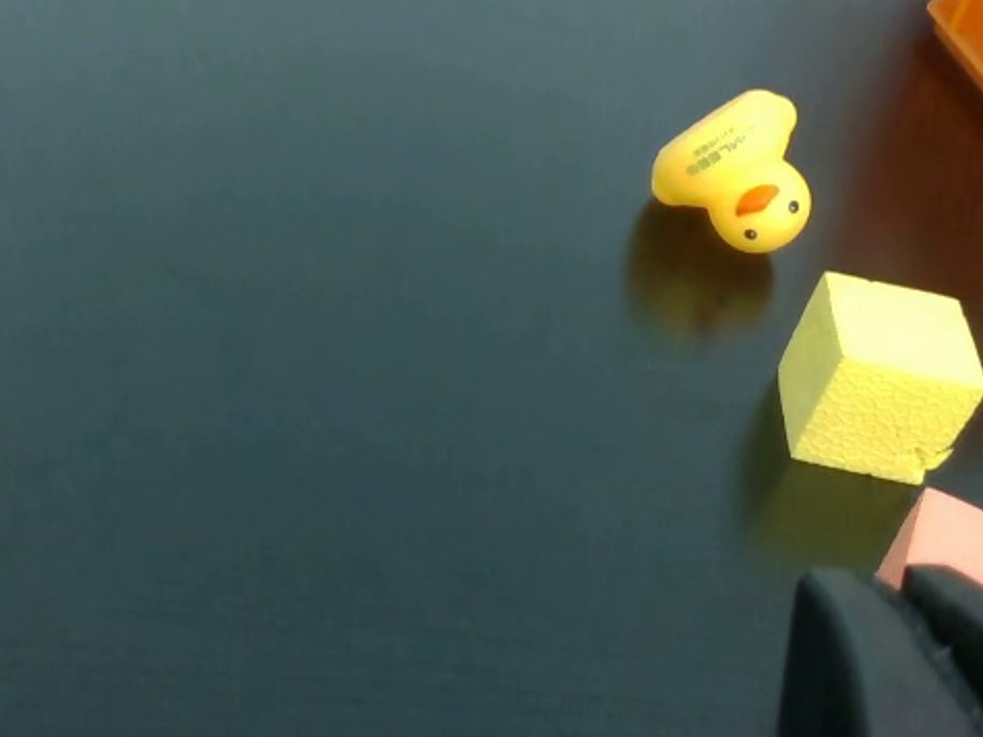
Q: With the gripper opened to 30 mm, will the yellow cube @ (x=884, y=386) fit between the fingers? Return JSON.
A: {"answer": false}
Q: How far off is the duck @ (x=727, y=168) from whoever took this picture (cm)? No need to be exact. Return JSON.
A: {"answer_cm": 39}
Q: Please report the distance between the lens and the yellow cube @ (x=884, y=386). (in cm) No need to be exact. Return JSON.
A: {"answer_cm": 31}
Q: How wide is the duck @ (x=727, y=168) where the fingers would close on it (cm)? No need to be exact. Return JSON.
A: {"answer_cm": 4}
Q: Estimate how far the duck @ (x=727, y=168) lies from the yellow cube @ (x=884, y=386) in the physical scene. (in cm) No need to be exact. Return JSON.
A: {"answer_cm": 10}
